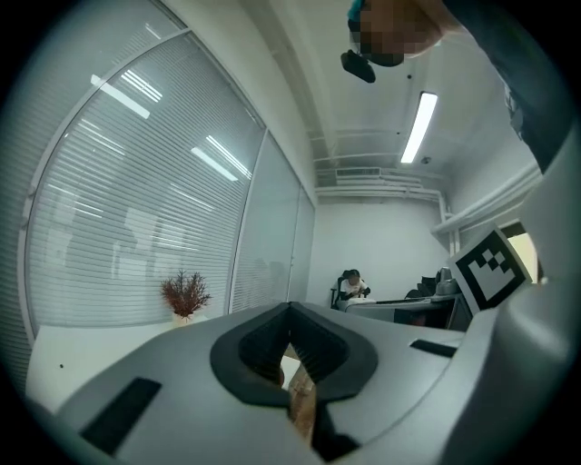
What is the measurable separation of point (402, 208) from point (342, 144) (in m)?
1.91

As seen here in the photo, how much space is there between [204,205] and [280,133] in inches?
50.64

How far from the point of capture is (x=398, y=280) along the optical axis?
2.22 meters

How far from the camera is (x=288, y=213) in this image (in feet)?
5.65

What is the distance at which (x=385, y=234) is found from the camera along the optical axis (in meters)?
2.53

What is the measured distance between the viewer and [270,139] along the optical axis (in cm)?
127.7

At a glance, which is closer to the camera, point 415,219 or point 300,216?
point 300,216

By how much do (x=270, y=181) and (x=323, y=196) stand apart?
6.968 ft

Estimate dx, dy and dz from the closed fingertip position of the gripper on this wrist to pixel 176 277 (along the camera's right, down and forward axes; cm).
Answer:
(-56.9, 17.0, 43.3)

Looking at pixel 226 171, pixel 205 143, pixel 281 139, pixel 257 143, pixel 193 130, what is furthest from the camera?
pixel 281 139

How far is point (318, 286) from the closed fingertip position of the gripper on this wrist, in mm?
2786

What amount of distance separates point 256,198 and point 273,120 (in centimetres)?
97.0

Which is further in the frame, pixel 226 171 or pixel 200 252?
pixel 226 171

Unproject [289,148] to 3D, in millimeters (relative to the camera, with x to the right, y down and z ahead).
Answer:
(-16, -1111, 1647)

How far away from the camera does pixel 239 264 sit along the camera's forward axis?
3.121 ft

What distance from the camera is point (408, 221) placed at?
243.2cm

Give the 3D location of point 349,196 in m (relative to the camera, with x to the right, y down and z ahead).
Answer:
(1.388, -0.831, 2.988)

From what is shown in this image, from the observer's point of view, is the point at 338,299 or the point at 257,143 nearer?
the point at 257,143

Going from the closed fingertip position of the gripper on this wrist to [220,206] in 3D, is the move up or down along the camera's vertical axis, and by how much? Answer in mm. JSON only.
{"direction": "up", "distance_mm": 215}

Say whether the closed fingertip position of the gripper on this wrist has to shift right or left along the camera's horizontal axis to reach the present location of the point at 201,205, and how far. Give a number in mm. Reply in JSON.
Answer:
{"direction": "left", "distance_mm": 501}

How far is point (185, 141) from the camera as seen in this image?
0.53m

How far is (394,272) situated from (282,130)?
311.0 cm

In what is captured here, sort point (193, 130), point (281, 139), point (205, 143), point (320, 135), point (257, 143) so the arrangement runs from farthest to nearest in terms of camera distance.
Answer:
1. point (320, 135)
2. point (281, 139)
3. point (257, 143)
4. point (205, 143)
5. point (193, 130)

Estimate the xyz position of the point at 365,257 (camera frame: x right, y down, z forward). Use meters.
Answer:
(1.511, 0.510, 2.533)

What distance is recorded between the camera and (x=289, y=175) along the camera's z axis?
1.71 m

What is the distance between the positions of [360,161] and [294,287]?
9.678 feet

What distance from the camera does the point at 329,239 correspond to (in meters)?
2.83
